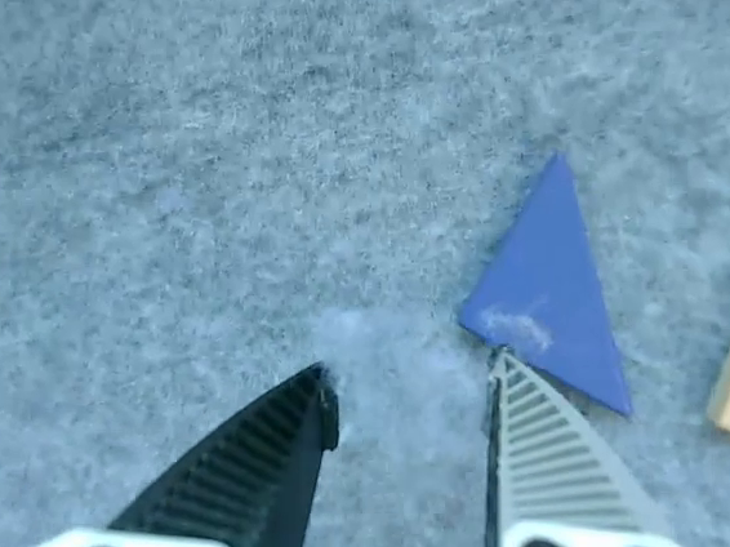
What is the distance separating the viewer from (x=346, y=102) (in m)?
0.150

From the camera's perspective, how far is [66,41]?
0.531 ft

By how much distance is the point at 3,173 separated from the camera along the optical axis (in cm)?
17.0

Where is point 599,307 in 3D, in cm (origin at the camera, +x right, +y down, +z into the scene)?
(5.6, 0.8, 13.9)

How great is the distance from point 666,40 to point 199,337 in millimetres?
139

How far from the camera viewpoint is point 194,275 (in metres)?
0.163

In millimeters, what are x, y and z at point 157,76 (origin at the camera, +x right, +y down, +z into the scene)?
(-55, -53, 158)

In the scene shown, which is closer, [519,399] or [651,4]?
[519,399]

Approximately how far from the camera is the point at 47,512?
0.181 meters

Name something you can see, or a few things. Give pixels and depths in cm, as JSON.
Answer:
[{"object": "blue triangle", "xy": [546, 288], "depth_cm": 14.1}]

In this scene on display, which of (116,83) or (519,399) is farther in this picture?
(116,83)

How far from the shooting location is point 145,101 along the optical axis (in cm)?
15.9

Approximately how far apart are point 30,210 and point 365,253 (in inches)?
3.91

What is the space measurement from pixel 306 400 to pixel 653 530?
65 millimetres

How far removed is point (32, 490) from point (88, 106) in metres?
0.119

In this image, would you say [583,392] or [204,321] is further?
[204,321]

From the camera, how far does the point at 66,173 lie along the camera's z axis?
6.54 inches

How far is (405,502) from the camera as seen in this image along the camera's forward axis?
0.525 feet
